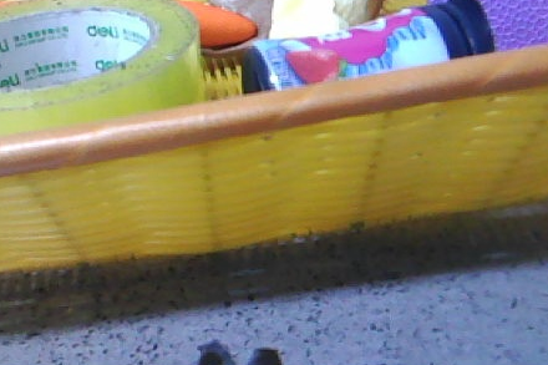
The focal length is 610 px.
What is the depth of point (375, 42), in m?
0.204
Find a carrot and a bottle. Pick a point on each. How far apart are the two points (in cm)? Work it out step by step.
Carrot: pixel (223, 28), depth ~ 30.5 cm
Bottle: pixel (431, 34), depth ~ 20.4 cm
Difference across the image ~ 7.9 cm
Depth difference = 30.5 - 20.4 = 10.1 cm
Straight-line distance = sqrt(difference across the image**2 + depth difference**2) = sqrt(7.9**2 + 10.1**2) = 12.8 cm
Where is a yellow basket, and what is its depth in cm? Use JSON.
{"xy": [508, 127], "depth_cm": 15.4}
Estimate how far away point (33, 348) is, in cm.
18.2
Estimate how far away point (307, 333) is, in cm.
17.6
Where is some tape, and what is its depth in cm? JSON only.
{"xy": [46, 62], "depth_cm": 26.4}
